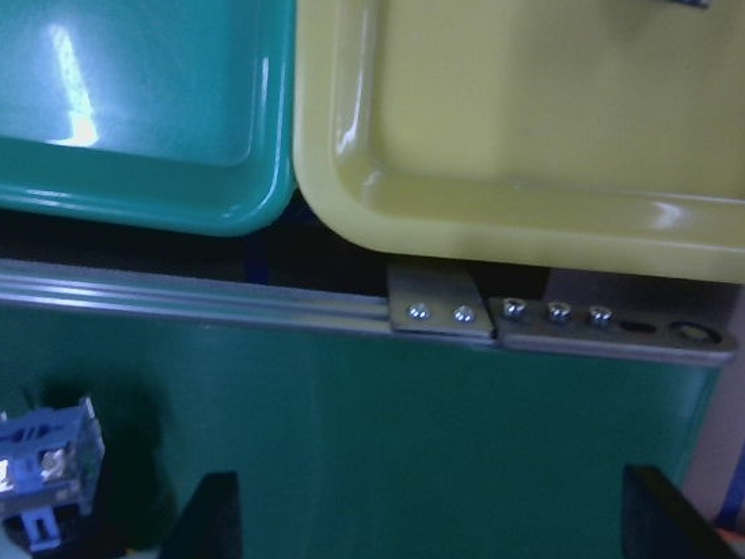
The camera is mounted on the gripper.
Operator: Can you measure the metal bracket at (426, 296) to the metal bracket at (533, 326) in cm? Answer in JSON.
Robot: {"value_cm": 3.9}
